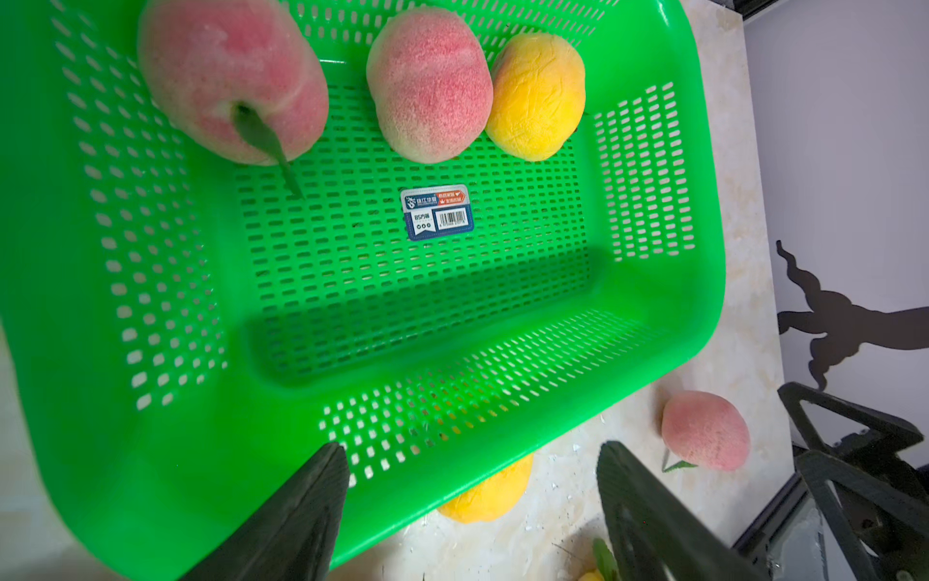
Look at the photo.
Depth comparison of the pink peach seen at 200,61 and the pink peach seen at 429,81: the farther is the pink peach seen at 429,81.
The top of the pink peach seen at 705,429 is 65 millimetres above the work surface.
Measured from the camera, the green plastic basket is 136 millimetres away.
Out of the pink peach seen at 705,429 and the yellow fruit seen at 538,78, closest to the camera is the yellow fruit.
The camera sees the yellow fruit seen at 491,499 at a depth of 184 millimetres.
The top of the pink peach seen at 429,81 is 76 millimetres above the work surface.
